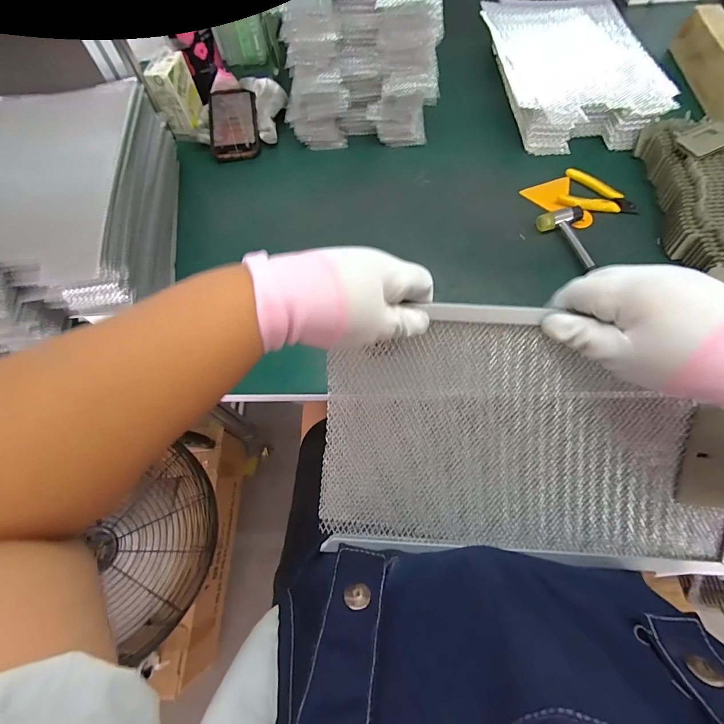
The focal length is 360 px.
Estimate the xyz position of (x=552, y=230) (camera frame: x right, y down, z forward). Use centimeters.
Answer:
(27.9, -19.3, 52.1)

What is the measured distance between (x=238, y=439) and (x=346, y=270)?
1019mm

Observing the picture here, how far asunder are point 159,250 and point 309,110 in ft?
1.057

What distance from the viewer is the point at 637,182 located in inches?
21.99

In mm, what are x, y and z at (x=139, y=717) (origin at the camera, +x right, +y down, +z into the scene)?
(-87, 138, 138)

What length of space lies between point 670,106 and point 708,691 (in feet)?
2.392

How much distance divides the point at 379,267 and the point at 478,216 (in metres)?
0.403

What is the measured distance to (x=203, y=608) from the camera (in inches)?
34.54

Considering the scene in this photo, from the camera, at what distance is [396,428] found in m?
0.319

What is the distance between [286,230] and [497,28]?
52.2 cm

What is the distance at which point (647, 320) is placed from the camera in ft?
0.699

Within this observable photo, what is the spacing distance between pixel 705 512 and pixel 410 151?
2.000ft

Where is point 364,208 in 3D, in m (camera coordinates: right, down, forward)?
(0.003, -0.255, 0.590)

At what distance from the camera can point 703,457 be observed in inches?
10.83

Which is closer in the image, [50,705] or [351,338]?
[50,705]

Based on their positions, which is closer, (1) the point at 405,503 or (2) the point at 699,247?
(1) the point at 405,503

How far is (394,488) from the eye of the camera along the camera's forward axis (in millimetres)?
313

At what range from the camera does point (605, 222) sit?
1.720 feet

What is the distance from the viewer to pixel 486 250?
0.549 meters

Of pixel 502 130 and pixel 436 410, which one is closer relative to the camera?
pixel 436 410

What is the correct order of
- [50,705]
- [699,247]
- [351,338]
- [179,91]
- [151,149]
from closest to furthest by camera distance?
[50,705] < [351,338] < [699,247] < [151,149] < [179,91]

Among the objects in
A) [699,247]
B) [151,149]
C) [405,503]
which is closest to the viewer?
[405,503]
